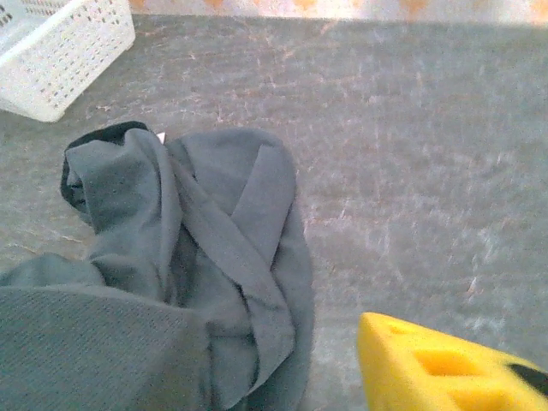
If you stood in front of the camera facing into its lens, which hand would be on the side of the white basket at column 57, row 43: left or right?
right
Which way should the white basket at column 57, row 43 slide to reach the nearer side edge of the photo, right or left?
left
